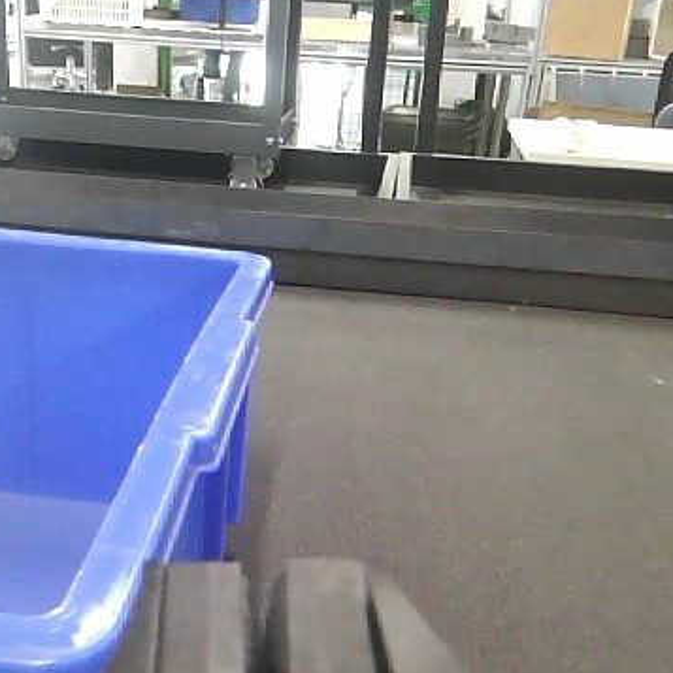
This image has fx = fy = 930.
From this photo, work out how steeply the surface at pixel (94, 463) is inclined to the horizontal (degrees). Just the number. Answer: 87
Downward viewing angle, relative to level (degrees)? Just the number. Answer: 21
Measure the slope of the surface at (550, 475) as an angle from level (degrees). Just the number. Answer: 0
